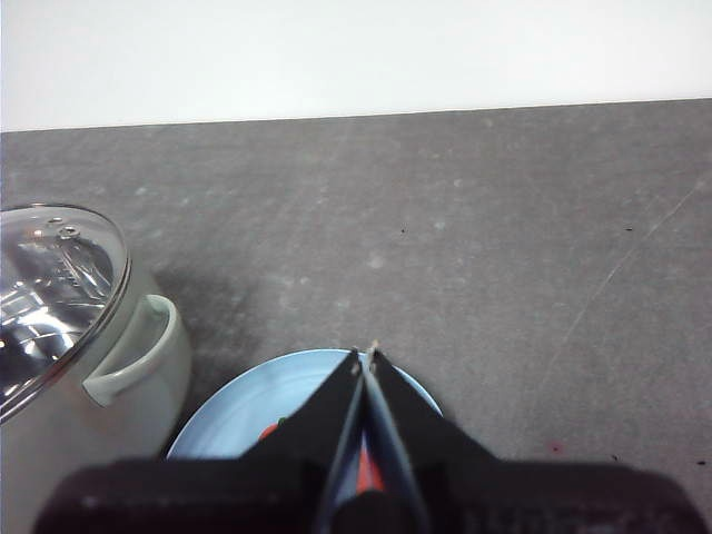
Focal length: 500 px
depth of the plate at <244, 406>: 15.4 in.
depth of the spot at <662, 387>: 14.5 in.
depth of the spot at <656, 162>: 22.8 in.
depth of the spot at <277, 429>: 3.4 in.
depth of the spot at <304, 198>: 24.4 in.
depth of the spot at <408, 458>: 3.1 in.
